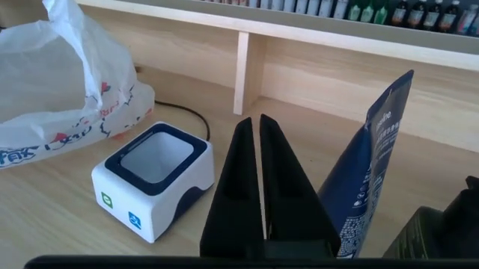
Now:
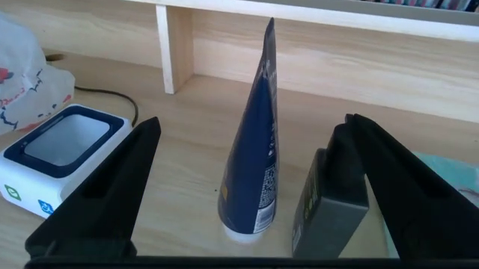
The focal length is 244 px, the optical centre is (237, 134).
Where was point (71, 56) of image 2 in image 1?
[148, 69]
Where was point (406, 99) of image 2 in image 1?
out of view
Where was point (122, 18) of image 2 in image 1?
[200, 39]
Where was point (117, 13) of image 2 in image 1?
[196, 34]
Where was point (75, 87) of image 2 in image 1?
[155, 101]
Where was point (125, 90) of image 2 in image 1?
[196, 107]
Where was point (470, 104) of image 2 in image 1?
out of view
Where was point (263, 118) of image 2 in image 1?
moved
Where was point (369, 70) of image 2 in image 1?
[459, 111]
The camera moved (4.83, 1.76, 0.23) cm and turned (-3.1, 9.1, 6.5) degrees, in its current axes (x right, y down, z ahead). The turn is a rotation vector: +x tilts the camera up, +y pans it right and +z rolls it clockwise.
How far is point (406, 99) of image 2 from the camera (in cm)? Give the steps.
Match in image 1: out of view, so can't triangulate
Depth by eye ≈ 44.7 cm
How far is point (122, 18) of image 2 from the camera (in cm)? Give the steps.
Match in image 1: (200, 39)
Lens distortion: small
Corrected for the turn = (200, 39) rotated by (3.1, -9.1, -6.5) degrees = (146, 26)
Parallax in x = 146 - 122 = 24 px
Pixels from centre = 146 - 237 = -91 px
Depth = (focal length × move right - pixels from centre × move ahead) / parallax = (244 × 4.83 - (-91) × 0.23) / 24 = (1178.52 - (-20.93)) / 24 = 1199.45 / 24 = 50.0 cm
